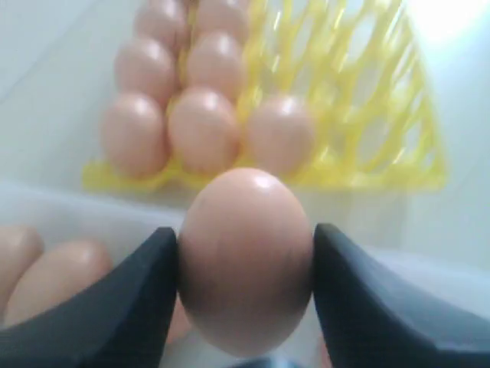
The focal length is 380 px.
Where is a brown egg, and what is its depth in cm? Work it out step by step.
Position in the image: (246, 238)
Edges: (179, 262), (311, 262)
Apparent span = 311 - 179 = 132 px
True span ≈ 4.0 cm
Depth = focal length · true span / apparent span = 380 · 4.0 / 132 = 11.5 cm
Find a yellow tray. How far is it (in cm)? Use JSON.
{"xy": [366, 93], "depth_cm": 31.1}
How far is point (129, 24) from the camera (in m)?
0.394
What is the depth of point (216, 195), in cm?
11.5
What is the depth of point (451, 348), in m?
0.063
